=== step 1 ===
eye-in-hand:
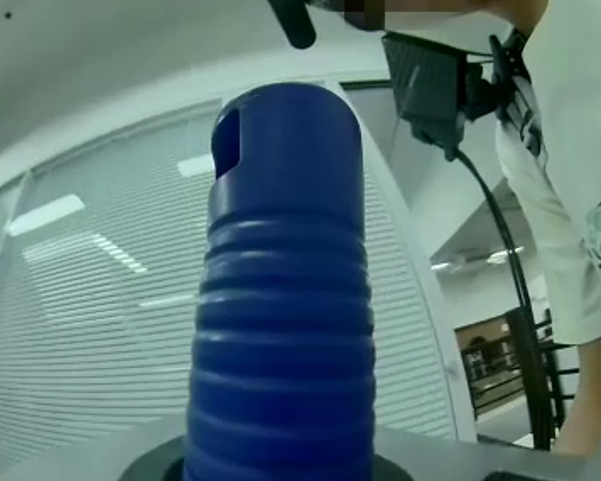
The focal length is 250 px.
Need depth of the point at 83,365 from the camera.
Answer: 57 cm.
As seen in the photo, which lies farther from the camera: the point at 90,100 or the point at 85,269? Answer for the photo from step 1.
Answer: The point at 90,100.
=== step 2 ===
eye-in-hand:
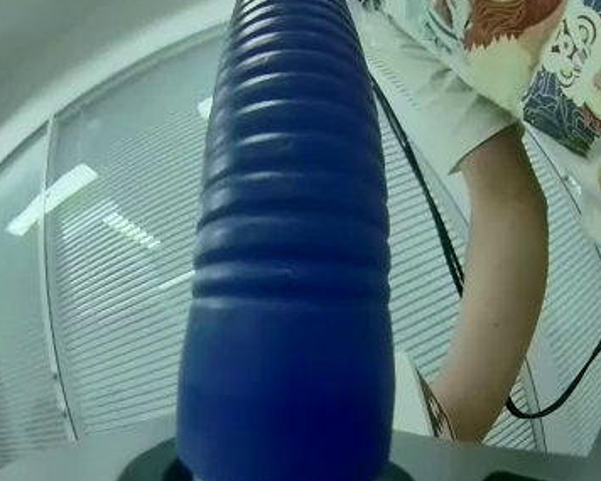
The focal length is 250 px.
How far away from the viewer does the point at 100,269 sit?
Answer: 63 cm.
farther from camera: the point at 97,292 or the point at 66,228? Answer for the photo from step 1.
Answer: The point at 66,228.
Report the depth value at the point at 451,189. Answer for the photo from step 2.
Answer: 71 cm.
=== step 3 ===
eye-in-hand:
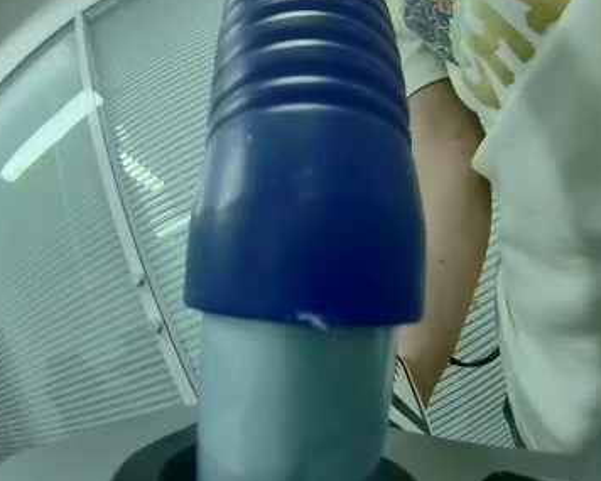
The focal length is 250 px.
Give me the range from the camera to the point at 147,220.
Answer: 55 cm.
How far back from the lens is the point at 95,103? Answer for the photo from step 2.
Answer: 90 cm.
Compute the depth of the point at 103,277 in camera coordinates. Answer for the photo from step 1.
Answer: 72 cm.
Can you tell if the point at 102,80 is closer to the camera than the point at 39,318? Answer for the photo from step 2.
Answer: No.
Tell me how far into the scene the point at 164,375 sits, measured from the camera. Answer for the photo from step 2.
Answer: 53 cm.
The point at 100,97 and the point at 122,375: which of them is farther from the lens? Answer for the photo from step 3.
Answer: The point at 100,97.
